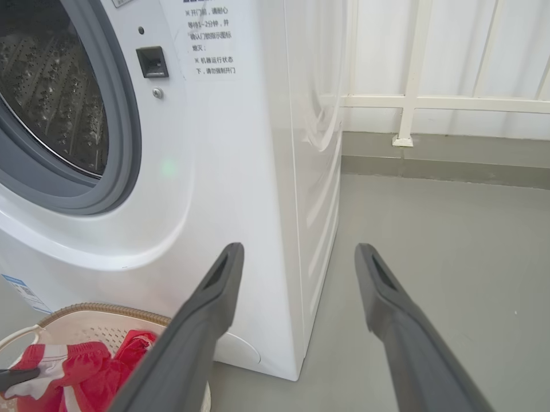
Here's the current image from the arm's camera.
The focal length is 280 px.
Prompt: Which is the far one, the point at 270,180 or the point at 15,167? Reply in plain English.
Response: It's the point at 15,167.

Prompt: Q: distance between the point at 35,28 and the point at 338,262? Use cm. Reply in plain English.
Response: About 75.7 cm.

Prompt: Which has the larger distance to the camera, the point at 98,339 or the point at 231,72? Reply in plain English.
Response: The farther one is the point at 98,339.

